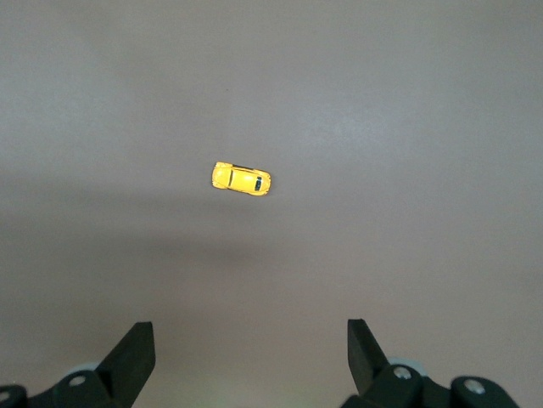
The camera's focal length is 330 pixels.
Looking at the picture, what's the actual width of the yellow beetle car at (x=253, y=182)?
~1.8 inches
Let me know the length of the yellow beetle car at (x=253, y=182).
~4.2 inches
